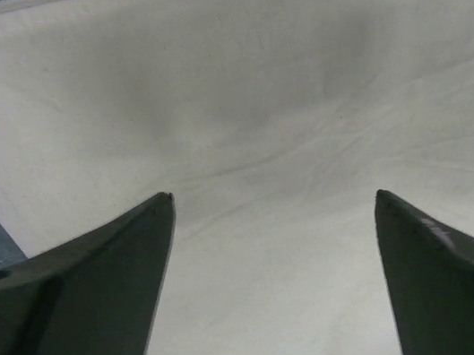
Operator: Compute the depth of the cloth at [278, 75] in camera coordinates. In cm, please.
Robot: 16.3
